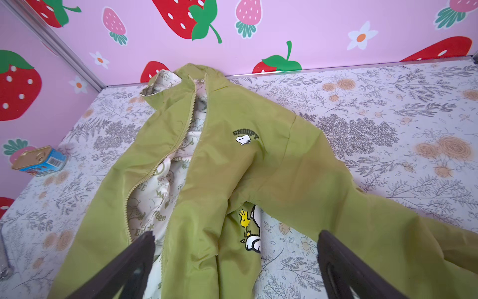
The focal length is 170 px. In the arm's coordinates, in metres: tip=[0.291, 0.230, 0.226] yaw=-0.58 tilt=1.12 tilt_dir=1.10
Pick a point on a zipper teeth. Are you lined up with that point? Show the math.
Zipper teeth: pixel (147, 178)
Going straight down, the gripper lands at: (264, 265)
Error right in the picture ≈ -0.200 m
Error up in the picture ≈ 0.128 m
Picture right, in the arm's axes = (cos(yaw), sin(yaw)) = (cos(-0.58), sin(-0.58)) = (0.836, -0.548)
Picture up, in the arm's axes = (-sin(yaw), cos(yaw)) = (0.548, 0.836)
Move = error right · picture right + error up · picture up = -0.200 · (0.836, -0.548) + 0.128 · (0.548, 0.836) = (-0.097, 0.217) m
Target = tip + move = (0.291, 0.230) + (-0.097, 0.217) = (0.194, 0.447) m
Distance to move = √((-0.097)² + 0.217²) = 0.238 m
Lined up (within 0.02 m)? 0.238 ≥ 0.02, so no
